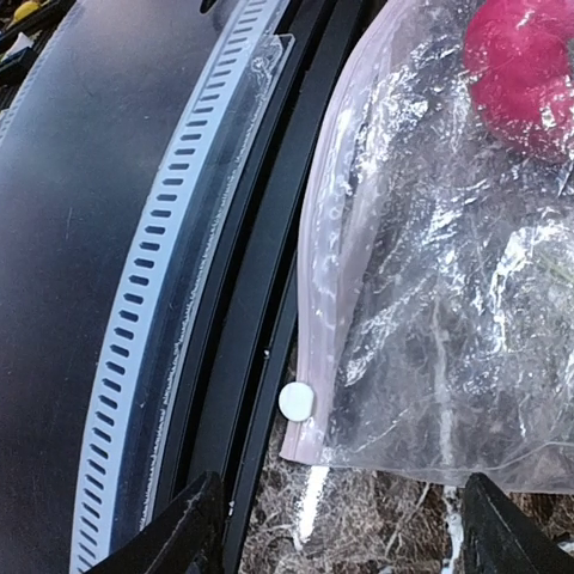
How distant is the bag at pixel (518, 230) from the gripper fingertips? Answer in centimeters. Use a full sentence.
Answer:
The bag lies roughly 13.7 centimeters from the fingertips.
